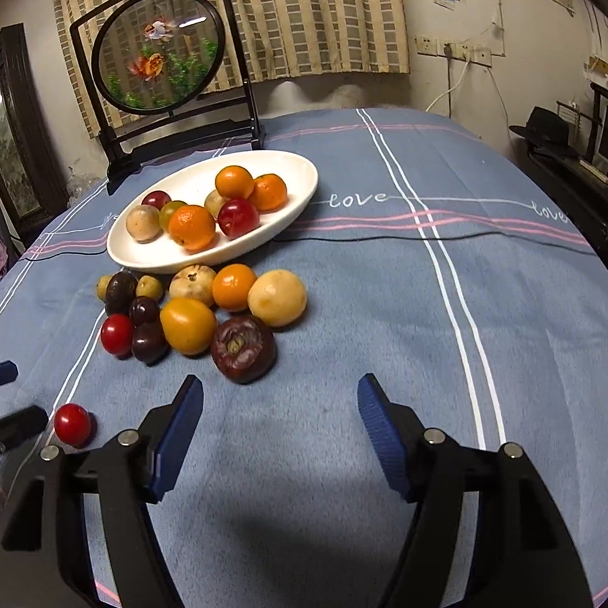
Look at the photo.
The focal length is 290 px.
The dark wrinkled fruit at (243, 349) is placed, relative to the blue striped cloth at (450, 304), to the left in this shot.
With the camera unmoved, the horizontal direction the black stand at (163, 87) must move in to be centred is right.
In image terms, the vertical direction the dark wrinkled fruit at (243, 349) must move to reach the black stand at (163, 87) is up.
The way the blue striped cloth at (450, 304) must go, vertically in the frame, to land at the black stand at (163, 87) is up.
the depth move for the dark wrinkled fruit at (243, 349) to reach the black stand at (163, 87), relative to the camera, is farther
